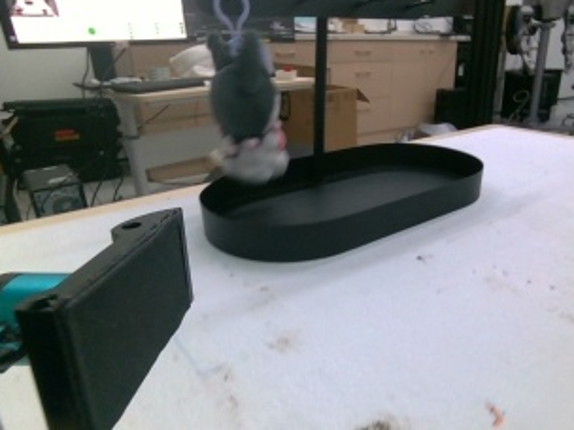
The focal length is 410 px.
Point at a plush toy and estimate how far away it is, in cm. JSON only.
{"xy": [250, 155], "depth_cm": 36.3}
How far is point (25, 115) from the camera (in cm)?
212.8
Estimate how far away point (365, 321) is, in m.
0.234
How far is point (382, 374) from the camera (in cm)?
19.6
